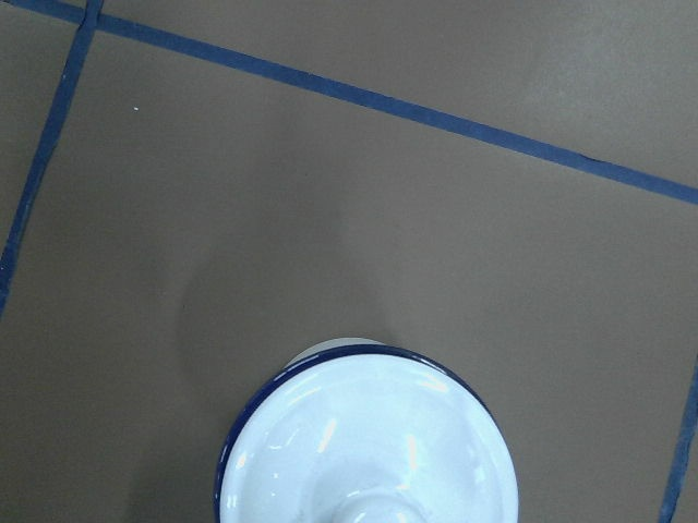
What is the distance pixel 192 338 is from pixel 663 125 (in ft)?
1.001

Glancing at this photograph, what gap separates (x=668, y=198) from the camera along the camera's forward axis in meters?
0.302

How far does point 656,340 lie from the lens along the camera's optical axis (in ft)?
0.980

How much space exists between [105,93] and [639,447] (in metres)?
0.371

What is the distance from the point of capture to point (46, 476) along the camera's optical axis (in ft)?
0.907

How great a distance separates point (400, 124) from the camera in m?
0.296

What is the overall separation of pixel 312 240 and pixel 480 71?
141 mm

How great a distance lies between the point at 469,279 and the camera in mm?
294

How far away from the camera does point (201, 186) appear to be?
288mm

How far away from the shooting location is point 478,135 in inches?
11.72

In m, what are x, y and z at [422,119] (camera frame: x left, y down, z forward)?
(-0.043, -0.085, 0.296)

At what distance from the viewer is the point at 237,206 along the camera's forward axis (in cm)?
28.9

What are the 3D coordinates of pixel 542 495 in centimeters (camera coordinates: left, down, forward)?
(-11.2, 13.4, 29.1)

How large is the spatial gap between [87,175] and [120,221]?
0.032 metres

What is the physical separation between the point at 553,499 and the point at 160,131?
0.309 m

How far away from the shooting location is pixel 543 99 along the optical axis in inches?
11.85

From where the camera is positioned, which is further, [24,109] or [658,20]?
[658,20]

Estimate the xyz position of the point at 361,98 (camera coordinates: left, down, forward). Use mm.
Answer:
(-7, -96, 295)

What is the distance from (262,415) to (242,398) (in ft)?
0.373

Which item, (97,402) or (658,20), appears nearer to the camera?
(97,402)
